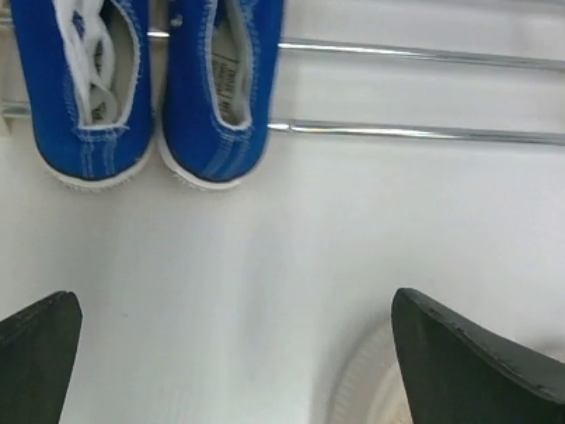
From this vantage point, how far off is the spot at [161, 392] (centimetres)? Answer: around 31.5 centimetres
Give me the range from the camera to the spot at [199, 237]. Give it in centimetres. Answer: around 34.6 centimetres
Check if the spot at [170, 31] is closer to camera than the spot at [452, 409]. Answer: no
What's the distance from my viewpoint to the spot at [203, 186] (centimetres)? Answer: around 30.6 centimetres
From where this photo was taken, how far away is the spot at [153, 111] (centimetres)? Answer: around 29.3 centimetres
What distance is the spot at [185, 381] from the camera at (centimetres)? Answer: around 32.0 centimetres
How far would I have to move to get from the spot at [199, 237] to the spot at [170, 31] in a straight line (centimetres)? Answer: around 12.6 centimetres
